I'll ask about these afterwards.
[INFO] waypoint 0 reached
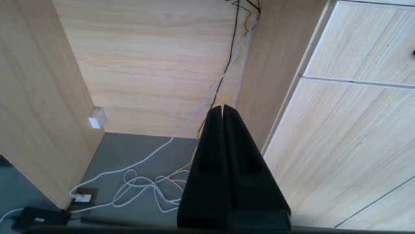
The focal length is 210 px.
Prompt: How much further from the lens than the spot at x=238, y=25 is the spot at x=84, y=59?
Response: around 153 millimetres

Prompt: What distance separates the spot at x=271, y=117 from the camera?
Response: around 540 millimetres

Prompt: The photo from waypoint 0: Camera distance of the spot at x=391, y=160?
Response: around 567 millimetres

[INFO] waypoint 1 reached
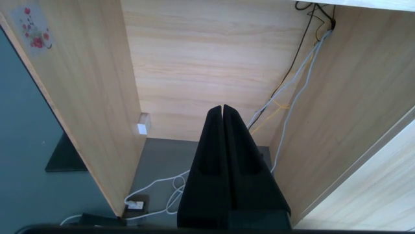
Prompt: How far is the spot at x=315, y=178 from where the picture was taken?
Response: around 789 millimetres

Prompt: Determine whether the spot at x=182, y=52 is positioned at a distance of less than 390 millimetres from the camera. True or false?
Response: false

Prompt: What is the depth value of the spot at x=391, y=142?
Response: around 513 millimetres

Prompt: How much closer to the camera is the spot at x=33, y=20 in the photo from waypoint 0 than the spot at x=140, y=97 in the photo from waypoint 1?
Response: 342 millimetres

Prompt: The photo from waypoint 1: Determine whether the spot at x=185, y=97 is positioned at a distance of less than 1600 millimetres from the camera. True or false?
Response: true

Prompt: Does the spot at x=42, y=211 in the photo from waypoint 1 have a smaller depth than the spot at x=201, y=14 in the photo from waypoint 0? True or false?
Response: false

